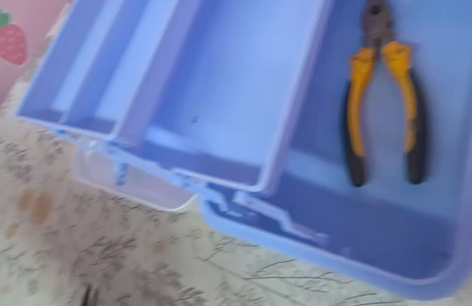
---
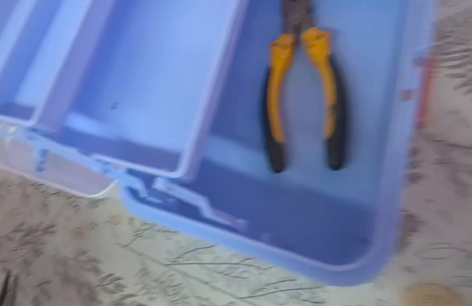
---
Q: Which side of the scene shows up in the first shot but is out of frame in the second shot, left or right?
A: left
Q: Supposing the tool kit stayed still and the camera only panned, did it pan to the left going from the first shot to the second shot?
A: no
